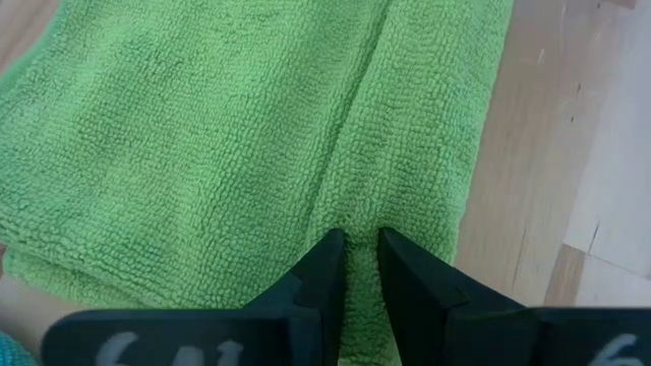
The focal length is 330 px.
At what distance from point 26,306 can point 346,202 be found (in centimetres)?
11.7

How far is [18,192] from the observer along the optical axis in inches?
4.35

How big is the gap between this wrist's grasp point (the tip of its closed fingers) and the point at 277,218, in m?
0.03

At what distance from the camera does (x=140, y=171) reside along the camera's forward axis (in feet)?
0.38

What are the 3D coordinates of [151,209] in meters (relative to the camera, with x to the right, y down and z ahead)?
(-0.061, 0.008, 0.112)

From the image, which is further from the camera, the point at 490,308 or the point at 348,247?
the point at 348,247

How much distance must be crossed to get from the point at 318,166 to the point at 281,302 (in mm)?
59

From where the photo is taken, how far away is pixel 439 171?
0.10 meters

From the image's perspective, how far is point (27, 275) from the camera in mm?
110

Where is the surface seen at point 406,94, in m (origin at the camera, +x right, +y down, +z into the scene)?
(0.026, -0.031, 0.112)

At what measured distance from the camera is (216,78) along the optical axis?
0.12 m

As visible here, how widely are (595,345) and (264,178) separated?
94 mm

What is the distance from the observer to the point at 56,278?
0.11 meters

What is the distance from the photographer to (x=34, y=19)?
0.450 ft

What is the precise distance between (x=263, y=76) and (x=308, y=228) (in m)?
0.06

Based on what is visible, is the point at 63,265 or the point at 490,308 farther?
the point at 63,265

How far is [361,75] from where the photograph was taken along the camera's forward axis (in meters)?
0.12

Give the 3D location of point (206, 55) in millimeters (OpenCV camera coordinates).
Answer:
(-46, -50, 125)

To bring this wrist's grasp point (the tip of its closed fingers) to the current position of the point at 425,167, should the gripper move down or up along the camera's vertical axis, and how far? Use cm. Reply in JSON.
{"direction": "up", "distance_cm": 2.5}

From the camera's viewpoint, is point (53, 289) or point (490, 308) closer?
point (490, 308)

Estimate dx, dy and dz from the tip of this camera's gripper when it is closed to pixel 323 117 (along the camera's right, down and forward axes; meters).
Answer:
(-0.012, -0.043, 0.007)

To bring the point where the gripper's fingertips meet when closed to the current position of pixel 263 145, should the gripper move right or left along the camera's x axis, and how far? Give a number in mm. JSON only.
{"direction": "left", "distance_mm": 32}

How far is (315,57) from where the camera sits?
0.402ft

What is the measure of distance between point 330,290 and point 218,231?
5.6cm

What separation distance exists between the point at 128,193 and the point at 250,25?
7.6 cm
